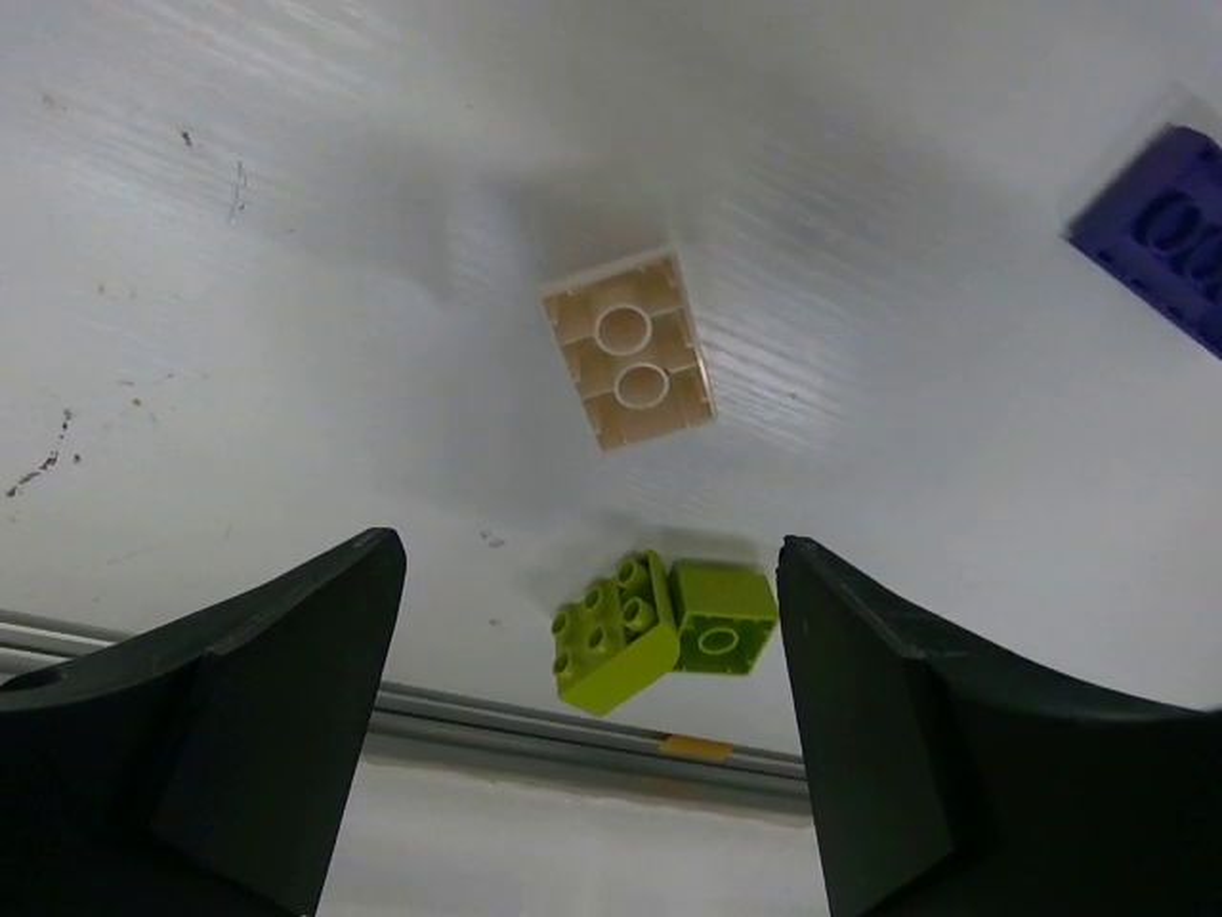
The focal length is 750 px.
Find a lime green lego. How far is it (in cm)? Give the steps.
Position in the image: (617, 639)
Edges: (585, 592), (651, 683)
Size in pixels = sqrt((651 - 585)^2 + (683 - 592)^2) = 112 px
Physical size: about 3.6 cm
Depth = focal length * physical size / size in pixels = 750 * 3.6 / 112 = 24.1 cm
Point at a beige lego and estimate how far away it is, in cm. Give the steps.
Position in the image: (621, 319)
Edges: (569, 370), (694, 334)
Size in pixels = sqrt((694 - 569)^2 + (370 - 334)^2) = 130 px
Physical size: about 3.0 cm
Depth = focal length * physical size / size in pixels = 750 * 3.0 / 130 = 17.3 cm
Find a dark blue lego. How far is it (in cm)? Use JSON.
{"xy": [1152, 230], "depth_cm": 17.5}
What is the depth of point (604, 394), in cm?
17.9
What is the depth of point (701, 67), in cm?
15.4
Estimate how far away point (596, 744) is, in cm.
32.2
